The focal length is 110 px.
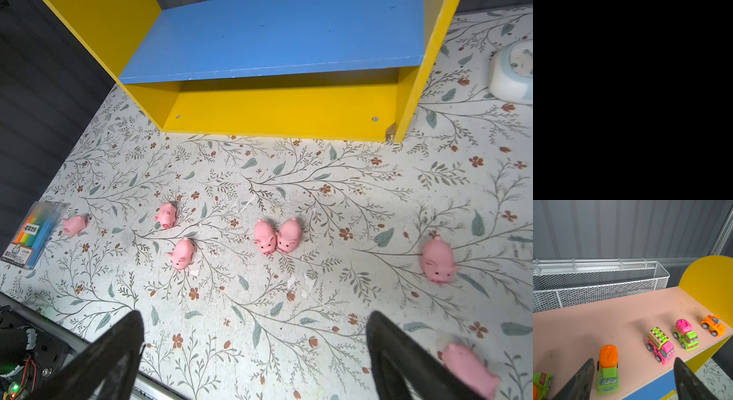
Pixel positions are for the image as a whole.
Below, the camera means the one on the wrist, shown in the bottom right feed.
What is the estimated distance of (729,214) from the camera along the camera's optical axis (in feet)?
1.605

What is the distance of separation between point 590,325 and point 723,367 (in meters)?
0.788

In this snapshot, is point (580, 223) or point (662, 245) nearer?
point (580, 223)

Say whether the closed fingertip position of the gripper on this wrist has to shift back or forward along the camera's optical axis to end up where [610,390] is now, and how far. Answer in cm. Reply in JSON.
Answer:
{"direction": "forward", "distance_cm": 5.4}

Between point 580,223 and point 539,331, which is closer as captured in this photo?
point 539,331

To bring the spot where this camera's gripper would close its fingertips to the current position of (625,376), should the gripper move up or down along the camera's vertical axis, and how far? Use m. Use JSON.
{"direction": "down", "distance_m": 0.057}

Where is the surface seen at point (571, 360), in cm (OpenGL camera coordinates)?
(-9.6, -8.9, -17.7)

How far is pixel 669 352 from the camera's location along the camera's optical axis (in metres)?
0.182

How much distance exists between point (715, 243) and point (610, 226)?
54.1 cm

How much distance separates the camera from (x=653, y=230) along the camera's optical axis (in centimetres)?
38.9

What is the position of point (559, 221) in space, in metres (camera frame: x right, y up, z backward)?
(-0.180, 0.180, -0.276)

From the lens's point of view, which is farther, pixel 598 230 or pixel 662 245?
pixel 662 245

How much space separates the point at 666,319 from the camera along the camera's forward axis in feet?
0.900

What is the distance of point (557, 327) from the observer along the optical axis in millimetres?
218

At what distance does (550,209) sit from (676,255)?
0.454 m

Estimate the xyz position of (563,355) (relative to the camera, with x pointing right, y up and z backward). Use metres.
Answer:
(-0.111, -0.083, -0.181)

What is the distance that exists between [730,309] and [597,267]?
0.377 metres

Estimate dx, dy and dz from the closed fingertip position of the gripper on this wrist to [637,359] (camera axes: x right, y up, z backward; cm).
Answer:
(0.7, -4.3, -9.7)

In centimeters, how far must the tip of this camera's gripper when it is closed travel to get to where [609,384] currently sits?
7.4

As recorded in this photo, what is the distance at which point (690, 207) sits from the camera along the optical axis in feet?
1.319

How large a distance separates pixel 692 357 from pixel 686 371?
0.168 metres

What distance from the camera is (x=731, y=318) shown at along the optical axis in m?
0.276

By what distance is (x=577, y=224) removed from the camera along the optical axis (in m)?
0.294

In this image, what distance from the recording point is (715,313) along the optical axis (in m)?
0.308

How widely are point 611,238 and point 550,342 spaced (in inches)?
11.80

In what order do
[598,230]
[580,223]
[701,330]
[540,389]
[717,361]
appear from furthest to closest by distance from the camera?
[717,361], [598,230], [580,223], [701,330], [540,389]

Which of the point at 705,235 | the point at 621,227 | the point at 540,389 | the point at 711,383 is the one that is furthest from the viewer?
the point at 711,383
